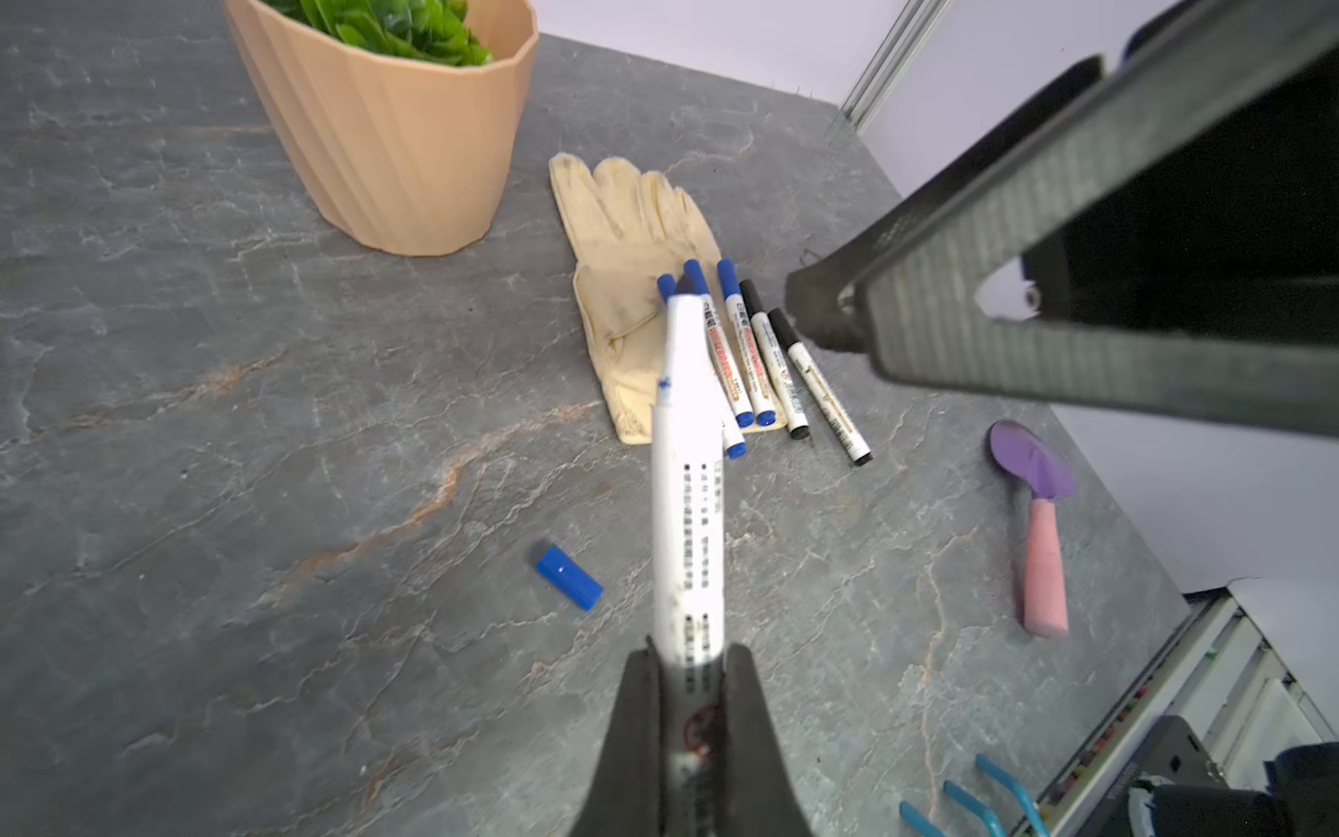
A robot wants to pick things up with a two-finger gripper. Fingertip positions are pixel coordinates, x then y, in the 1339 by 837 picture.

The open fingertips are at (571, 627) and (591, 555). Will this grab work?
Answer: Yes

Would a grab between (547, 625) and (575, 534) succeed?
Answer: Yes

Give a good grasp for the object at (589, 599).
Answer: [[544, 613], [589, 552]]

